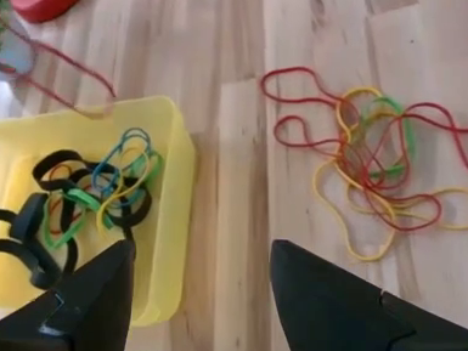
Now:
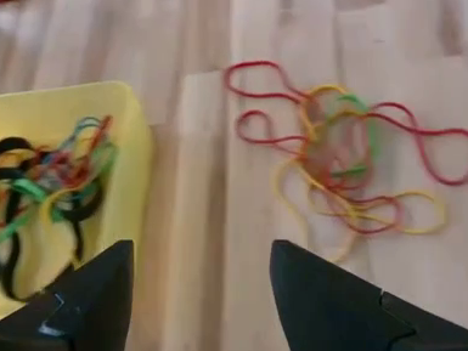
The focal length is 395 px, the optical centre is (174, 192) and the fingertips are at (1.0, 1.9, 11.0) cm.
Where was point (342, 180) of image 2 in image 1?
[381, 179]
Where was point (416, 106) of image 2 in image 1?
[452, 104]
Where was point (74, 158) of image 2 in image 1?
[122, 167]
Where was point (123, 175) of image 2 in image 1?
[170, 183]
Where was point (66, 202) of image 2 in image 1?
[116, 209]
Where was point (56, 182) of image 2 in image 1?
[106, 191]
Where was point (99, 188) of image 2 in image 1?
[147, 195]
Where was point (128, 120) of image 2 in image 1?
[173, 133]
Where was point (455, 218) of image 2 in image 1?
out of view
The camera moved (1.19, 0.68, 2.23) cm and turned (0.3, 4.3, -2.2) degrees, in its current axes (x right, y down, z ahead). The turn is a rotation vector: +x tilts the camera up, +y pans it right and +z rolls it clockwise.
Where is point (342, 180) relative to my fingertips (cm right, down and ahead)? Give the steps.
Match in image 1: (381, 179)
Lens distortion: small
Without the rotation = (381, 179) rotated by (-0.3, -4.3, 2.2) degrees = (345, 189)
Parallax in y = 189 - 180 = 9 px, too small to triangulate
Estimated depth ≈ 28.0 cm
Right of the camera = (x - centre x) × depth / focal length = (342 - 174) × 28.0 / 395 = 11.9 cm
Down from the camera = (y - centre y) × depth / focal length = (180 - 192) × 28.0 / 395 = -0.9 cm
Offset = (right, down, depth) - fingertips = (11.9, -0.9, 28.0) - (1.0, 1.9, 11.0) = (10.9, -2.8, 17.0) cm
If I closed now, would that point be between the fingertips? no
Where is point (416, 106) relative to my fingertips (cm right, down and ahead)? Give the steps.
Match in image 1: (452, 104)
Lens distortion: small, but the parallax is too slight for a reliable depth
Estimated depth ≈ 28.4 cm
Right of the camera ≈ 17.6 cm
Down from the camera ≈ -6.3 cm
Offset = (right, down, depth) - fingertips = (17.6, -6.3, 28.4) - (1.0, 1.9, 11.0) = (16.6, -8.2, 17.4) cm
If I closed now, would that point be between the fingertips? no
